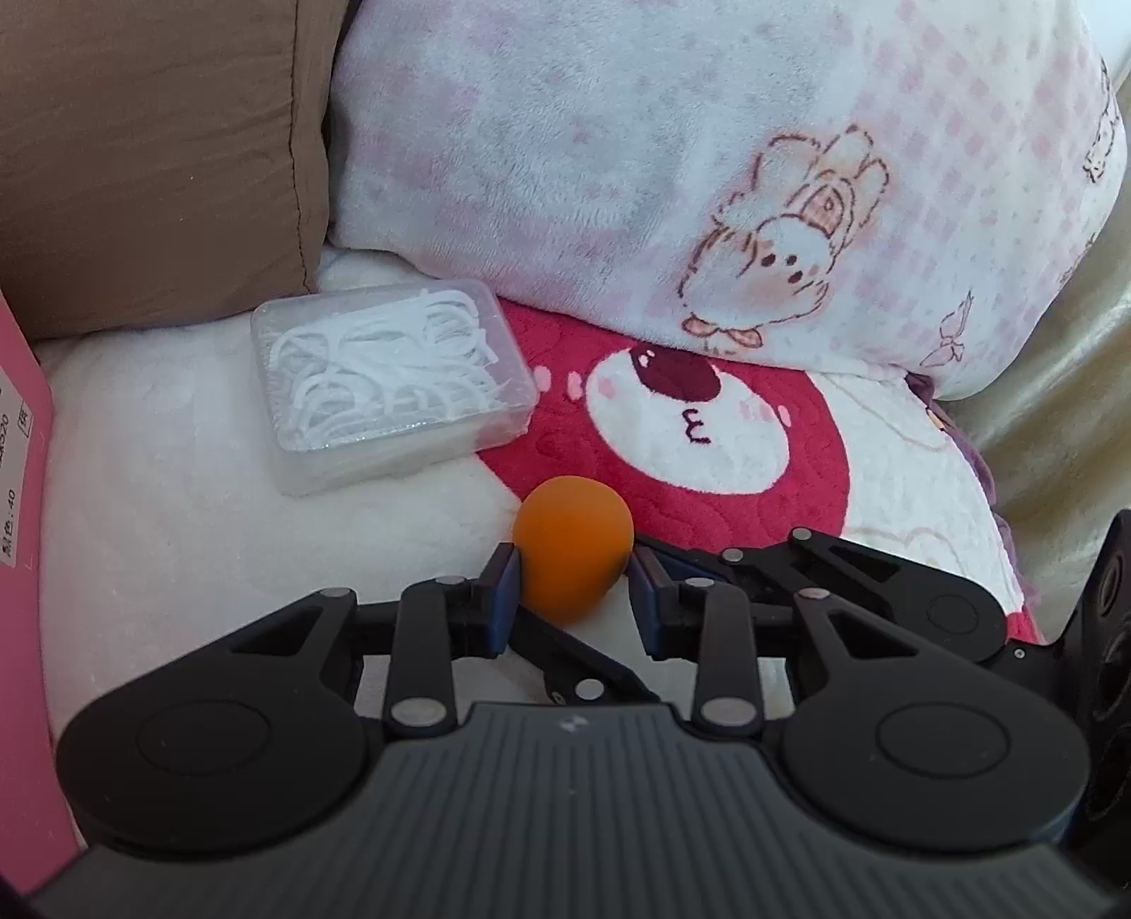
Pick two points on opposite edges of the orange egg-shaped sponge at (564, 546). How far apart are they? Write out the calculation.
True size: about 3.5 cm
Endpoints: (515, 519), (619, 576)
Size in the image = sqrt((619 - 515)^2 + (576 - 519)^2) = 119 px
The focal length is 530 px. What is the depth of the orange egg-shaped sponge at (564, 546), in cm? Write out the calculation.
Depth = focal length * true size / size in the image = 530 * 3.5 / 119 = 15.6 cm
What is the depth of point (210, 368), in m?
0.158
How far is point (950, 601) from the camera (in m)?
0.125
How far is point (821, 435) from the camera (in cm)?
27.6
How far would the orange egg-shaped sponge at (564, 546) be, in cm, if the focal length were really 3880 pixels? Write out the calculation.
Depth = focal length * true size / size in the image = 3880 * 3.5 / 119 = 114.1 cm
